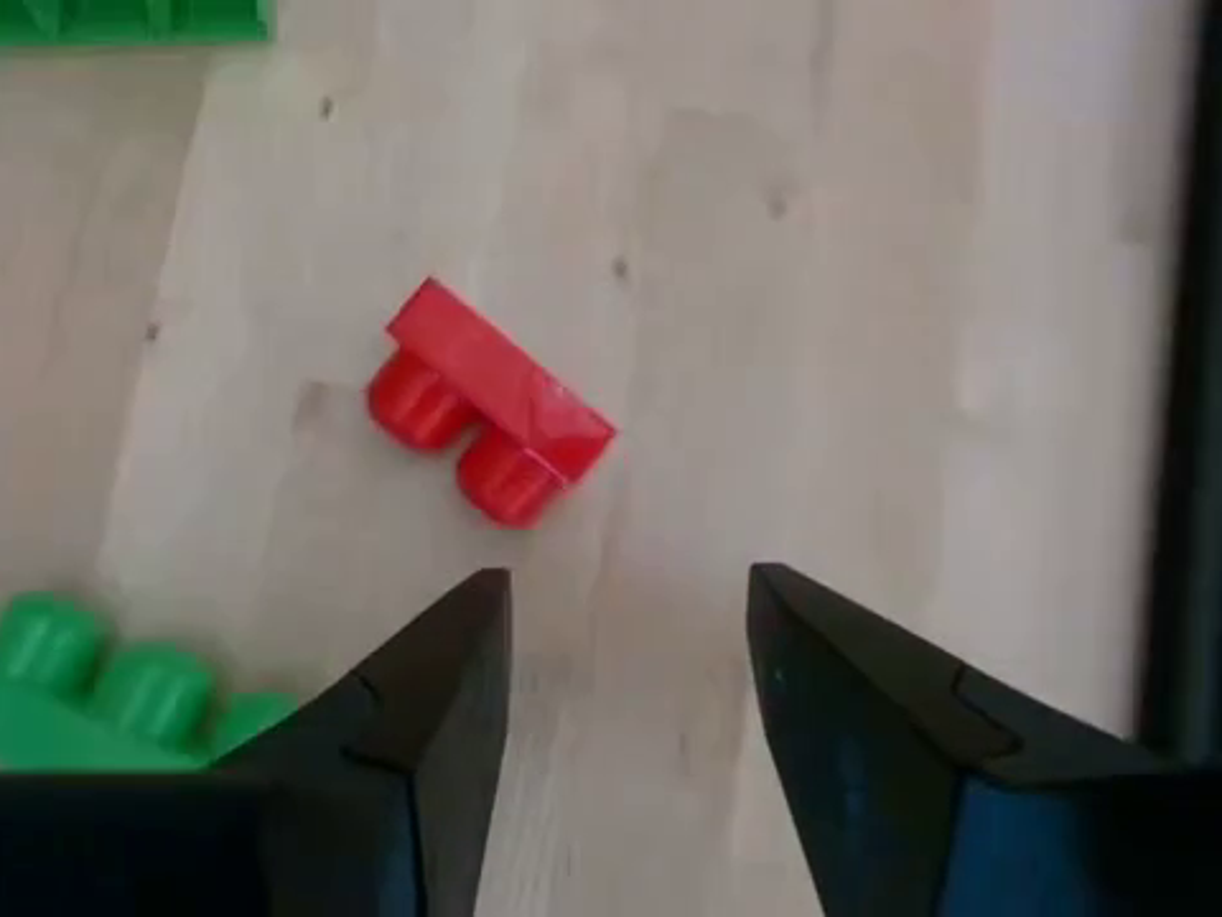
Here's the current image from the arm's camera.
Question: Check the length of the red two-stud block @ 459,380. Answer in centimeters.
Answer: ~5.8 cm

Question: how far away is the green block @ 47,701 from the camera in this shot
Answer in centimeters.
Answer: ~19.6 cm

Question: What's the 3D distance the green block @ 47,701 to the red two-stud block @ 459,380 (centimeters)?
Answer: ~12.6 cm

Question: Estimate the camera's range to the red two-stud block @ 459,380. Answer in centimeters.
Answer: ~20.7 cm

